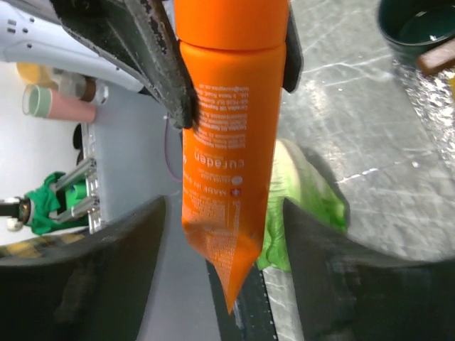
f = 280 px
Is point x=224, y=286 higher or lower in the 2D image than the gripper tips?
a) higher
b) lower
b) lower
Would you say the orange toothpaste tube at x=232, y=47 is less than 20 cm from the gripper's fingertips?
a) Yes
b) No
a) Yes
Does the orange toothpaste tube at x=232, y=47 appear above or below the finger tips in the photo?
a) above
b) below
a) above
